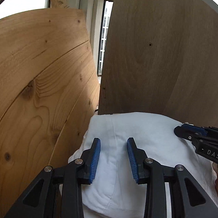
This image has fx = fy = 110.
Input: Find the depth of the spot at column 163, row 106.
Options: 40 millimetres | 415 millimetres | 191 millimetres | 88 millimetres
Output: 191 millimetres
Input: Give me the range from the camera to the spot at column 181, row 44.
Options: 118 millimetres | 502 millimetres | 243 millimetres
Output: 118 millimetres
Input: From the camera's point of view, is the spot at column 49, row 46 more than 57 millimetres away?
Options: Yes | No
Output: Yes
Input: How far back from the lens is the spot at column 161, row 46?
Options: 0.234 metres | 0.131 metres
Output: 0.131 metres
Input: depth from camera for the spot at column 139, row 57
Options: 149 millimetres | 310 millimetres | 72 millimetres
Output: 149 millimetres
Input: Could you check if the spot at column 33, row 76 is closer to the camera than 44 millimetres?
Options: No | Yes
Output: No
